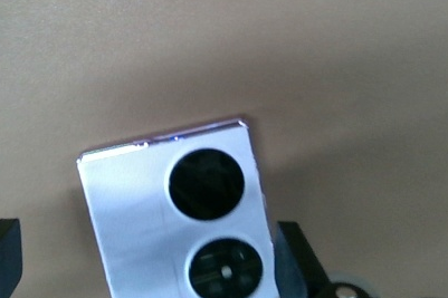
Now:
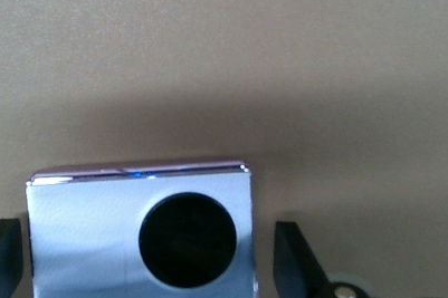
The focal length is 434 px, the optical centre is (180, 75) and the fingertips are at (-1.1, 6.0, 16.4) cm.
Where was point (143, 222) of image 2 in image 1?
[170, 176]
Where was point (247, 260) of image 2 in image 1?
[256, 194]
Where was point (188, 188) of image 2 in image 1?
[200, 145]
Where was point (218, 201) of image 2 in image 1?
[225, 152]
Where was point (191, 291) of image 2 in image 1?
[215, 223]
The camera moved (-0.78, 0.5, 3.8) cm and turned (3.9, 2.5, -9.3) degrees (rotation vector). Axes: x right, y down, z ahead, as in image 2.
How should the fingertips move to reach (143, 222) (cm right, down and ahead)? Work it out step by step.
In image 1: (170, 176)
Lens distortion: small
Without the rotation = (170, 176) rotated by (-3.9, -2.5, 9.3) degrees = (132, 203)
Parallax in y = 203 - 222 = -19 px
Pixels from centre = 203 - 75 = 128 px
Depth = (focal length · move down - pixels from centre · move ahead) / parallax = (434 · 0.5 - 128 · 3.8) / (-19) = (217 - 486.4) / (-19) = -269.4 / (-19) = 14.2 cm
Right of the camera = (x - centre x) · depth / focal length = (143 - 180) · 14.2 / 434 = -1.2 cm
Down from the camera = (y - centre y) · depth / focal length = (222 - 75) · 14.2 / 434 = 4.8 cm
Offset = (right, down, depth) - fingertips = (-1.2, 4.8, 14.2) - (-1.1, 6.0, 16.4) = (-0.1, -1.2, -2.2) cm
Between the fingers? maybe
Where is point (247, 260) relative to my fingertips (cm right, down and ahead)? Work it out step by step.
In image 1: (256, 194)
Lens distortion: small
Without the rotation = (256, 194) rotated by (-3.9, -2.5, 9.3) degrees = (215, 235)
Parallax in x = 215 - 247 = -32 px
Pixels from centre = 215 - 180 = 35 px
Depth = (focal length · move right - pixels from centre · move ahead) / parallax = (434 · (-0.78) - 35 · 3.8) / (-32) = (-338.52 - 133) / (-32) = -471.52 / (-32) = 14.7 cm
Right of the camera = (x - centre x) · depth / focal length = (247 - 180) · 14.7 / 434 = 2.3 cm
Down from the camera = (y - centre y) · depth / focal length = (260 - 75) · 14.7 / 434 = 6.3 cm
Offset = (right, down, depth) - fingertips = (2.3, 6.3, 14.7) - (-1.1, 6.0, 16.4) = (3.4, 0.3, -1.7) cm
Between the fingers? maybe
